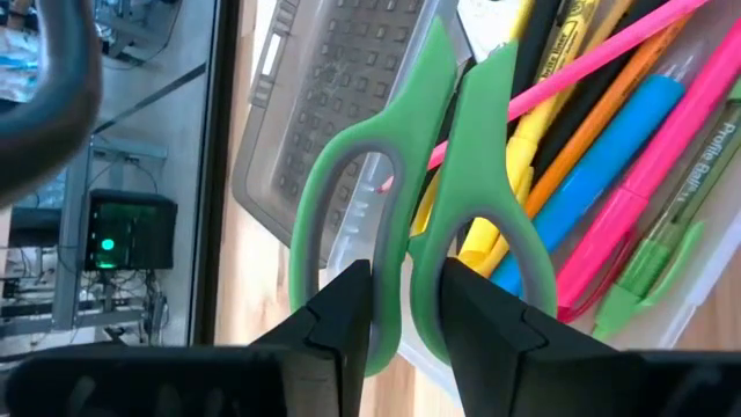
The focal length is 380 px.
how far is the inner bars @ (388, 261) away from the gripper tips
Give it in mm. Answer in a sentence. The distance separating the inner bars @ (388, 261) from the fingertips is 12 mm.
